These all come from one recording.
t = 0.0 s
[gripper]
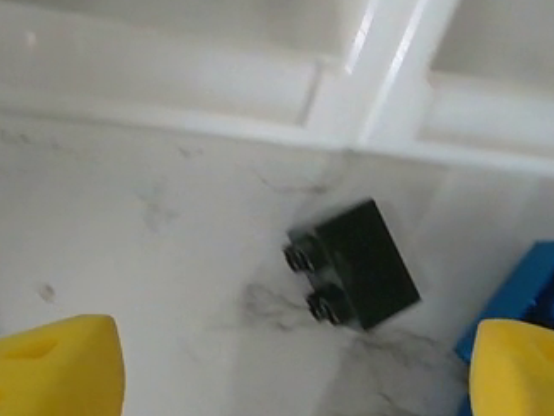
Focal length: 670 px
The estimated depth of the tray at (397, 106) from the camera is seven inches.
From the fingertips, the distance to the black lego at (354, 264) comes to three inches.
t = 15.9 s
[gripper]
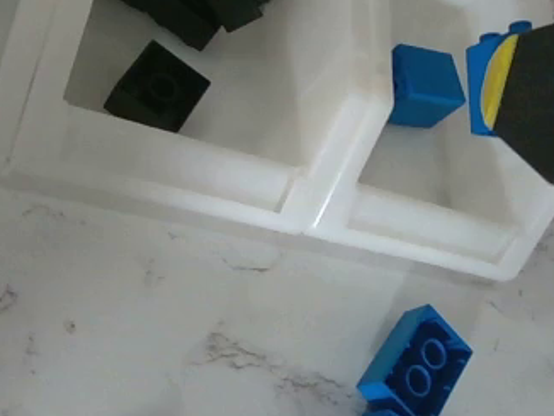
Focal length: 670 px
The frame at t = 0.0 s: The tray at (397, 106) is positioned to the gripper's right.
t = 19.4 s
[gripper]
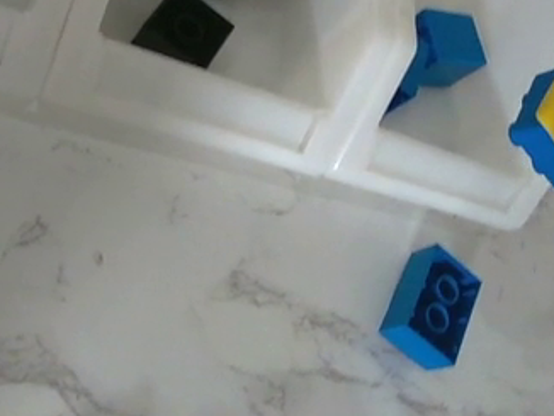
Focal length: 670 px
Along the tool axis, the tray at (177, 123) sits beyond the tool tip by six inches.
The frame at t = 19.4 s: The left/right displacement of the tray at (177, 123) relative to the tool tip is two inches to the left.
